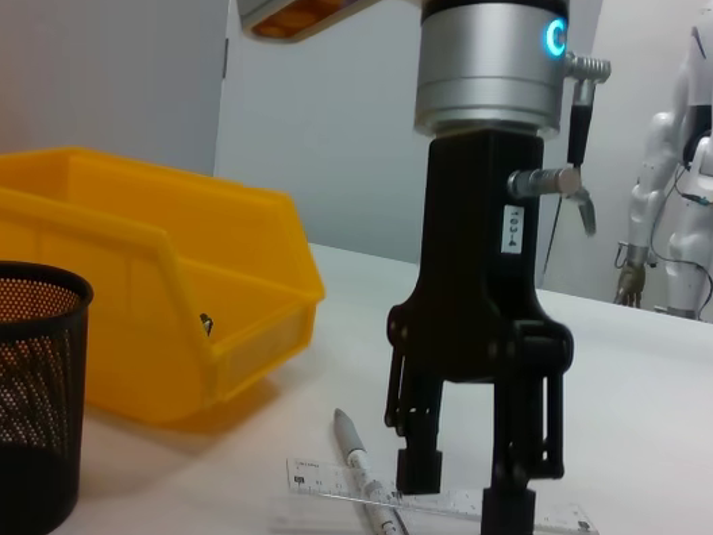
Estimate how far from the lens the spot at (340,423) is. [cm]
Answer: 48.2
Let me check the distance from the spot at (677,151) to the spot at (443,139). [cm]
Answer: 210.0
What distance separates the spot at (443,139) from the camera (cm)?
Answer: 31.7
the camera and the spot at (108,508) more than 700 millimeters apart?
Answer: no
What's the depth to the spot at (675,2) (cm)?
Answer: 244.2
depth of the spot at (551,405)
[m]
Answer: 0.312
